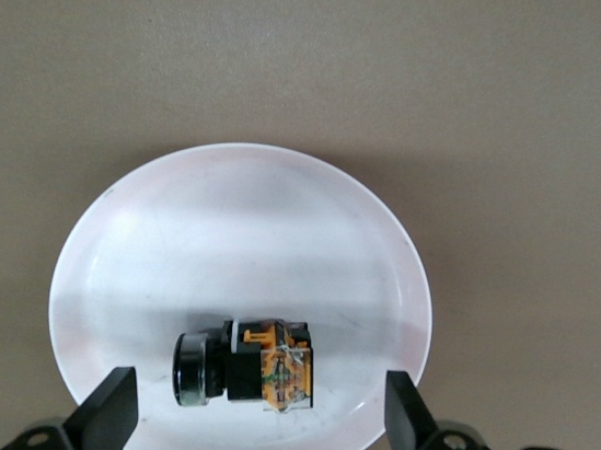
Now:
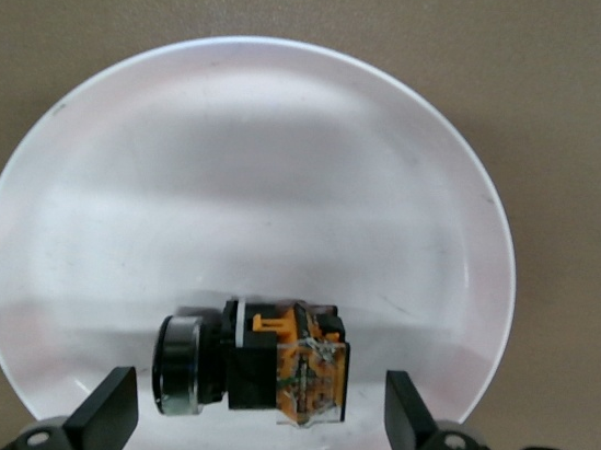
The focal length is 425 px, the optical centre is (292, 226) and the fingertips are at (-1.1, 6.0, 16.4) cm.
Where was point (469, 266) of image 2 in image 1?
[401, 290]
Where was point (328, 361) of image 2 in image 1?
[298, 362]
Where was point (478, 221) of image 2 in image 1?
[403, 258]
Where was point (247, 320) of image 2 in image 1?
[240, 334]
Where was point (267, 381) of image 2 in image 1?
[255, 378]
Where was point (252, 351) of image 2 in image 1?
[243, 356]
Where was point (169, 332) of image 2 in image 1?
[183, 345]
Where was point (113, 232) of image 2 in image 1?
[141, 272]
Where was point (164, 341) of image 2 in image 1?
[180, 351]
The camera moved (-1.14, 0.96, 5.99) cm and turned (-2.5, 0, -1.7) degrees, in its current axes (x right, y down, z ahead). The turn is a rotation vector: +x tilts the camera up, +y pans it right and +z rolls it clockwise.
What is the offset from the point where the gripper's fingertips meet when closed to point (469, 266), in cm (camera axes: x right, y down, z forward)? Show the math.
Same point in image 1: (401, 290)
Lens distortion: small
Without the rotation = (401, 290) rotated by (2.5, 0, 1.7) degrees = (399, 274)
Parallax in x = 399 - 469 = -70 px
Pixels from centre = 399 - 292 = 107 px
Depth = (focal length * move right - pixels from centre * move ahead) / parallax = (425 * (-1.14) - 107 * 5.99) / (-70) = (-484.5 - 640.93) / (-70) = -1125.43 / (-70) = 16.1 cm
Right of the camera = (x - centre x) * depth / focal length = (469 - 292) * 16.1 / 425 = 6.7 cm
Down from the camera = (y - centre y) * depth / focal length = (266 - 226) * 16.1 / 425 = 1.5 cm
Offset = (right, down, depth) - fingertips = (6.7, 1.5, 16.1) - (-1.1, 6.0, 16.4) = (7.8, -4.5, -0.3) cm
Is that point where the fingertips would close? no
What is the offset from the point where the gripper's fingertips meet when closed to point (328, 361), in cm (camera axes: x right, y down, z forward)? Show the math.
Same point in image 1: (298, 362)
Lens distortion: small
Without the rotation = (298, 362) rotated by (2.5, 0, 1.7) degrees = (294, 342)
Parallax in x = 294 - 328 = -34 px
Pixels from centre = 294 - 292 = 2 px
Depth = (focal length * move right - pixels from centre * move ahead) / parallax = (425 * (-1.14) - 2 * 5.99) / (-34) = (-484.5 - 11.98) / (-34) = -496.48 / (-34) = 14.6 cm
Right of the camera = (x - centre x) * depth / focal length = (328 - 292) * 14.6 / 425 = 1.2 cm
Down from the camera = (y - centre y) * depth / focal length = (361 - 226) * 14.6 / 425 = 4.6 cm
Offset = (right, down, depth) - fingertips = (1.2, 4.6, 14.6) - (-1.1, 6.0, 16.4) = (2.3, -1.4, -1.8) cm
Is that point where the fingertips would close? maybe
